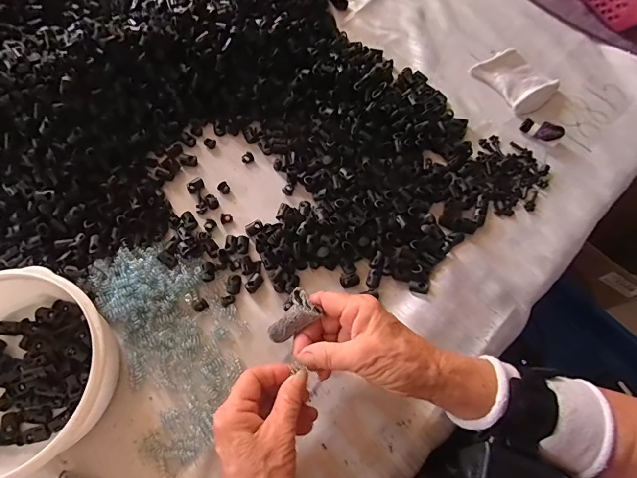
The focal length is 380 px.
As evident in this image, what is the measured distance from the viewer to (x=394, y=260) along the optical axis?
1.377ft

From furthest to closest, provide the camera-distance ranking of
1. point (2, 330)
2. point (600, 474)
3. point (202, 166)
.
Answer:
1. point (202, 166)
2. point (2, 330)
3. point (600, 474)

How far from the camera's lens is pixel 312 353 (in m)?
0.31

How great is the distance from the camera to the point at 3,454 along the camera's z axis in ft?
1.01

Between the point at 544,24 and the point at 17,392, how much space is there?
766mm

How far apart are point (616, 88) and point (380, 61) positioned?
29.4cm

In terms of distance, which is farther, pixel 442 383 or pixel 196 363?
pixel 196 363

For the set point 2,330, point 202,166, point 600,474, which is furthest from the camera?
point 202,166

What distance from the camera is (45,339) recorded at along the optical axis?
1.117 ft

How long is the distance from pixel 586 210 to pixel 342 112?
0.30 meters

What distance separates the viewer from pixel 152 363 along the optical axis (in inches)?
14.04

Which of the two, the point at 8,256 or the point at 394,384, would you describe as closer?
the point at 394,384

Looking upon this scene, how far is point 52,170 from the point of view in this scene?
0.38 meters

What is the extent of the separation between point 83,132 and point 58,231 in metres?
0.11

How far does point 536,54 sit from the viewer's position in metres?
0.54

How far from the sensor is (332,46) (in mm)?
508

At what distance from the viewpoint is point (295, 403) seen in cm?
29.9

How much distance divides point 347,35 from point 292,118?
16.4 cm

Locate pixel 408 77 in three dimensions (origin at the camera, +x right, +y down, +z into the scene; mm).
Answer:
(114, -208, 505)

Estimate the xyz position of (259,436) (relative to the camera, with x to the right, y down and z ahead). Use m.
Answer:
(-0.044, 0.144, 0.274)

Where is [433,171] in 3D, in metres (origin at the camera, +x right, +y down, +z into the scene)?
(0.132, -0.078, 0.456)

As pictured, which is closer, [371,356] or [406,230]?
[371,356]

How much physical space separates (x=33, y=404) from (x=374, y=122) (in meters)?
0.46
